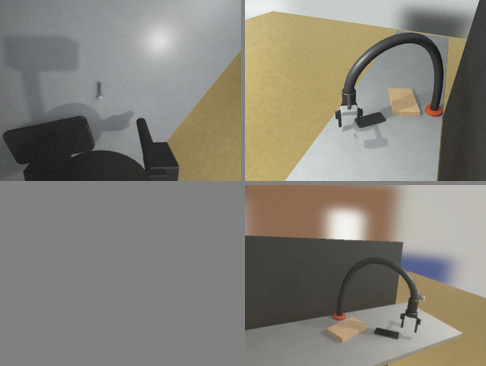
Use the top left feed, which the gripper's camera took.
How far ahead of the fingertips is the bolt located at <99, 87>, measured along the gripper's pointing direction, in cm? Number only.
3.1

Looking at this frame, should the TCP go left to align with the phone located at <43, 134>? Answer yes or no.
yes

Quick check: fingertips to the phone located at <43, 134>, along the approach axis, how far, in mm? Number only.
34

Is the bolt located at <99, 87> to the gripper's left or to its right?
left

